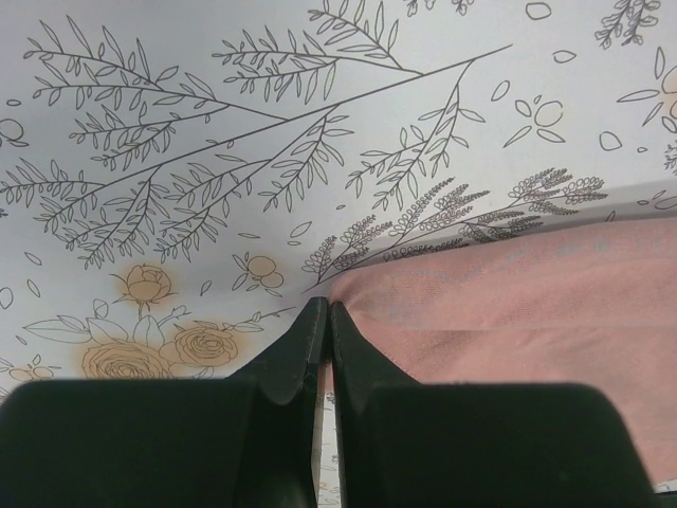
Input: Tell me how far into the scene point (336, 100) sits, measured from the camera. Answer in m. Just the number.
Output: 0.118
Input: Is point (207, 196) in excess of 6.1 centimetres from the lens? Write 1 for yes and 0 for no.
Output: 1
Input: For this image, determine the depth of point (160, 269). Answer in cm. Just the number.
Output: 15.2
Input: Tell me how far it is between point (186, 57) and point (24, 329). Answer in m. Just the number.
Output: 0.134
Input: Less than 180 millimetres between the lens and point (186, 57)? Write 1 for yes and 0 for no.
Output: 1
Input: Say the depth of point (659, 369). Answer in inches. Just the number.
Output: 7.5
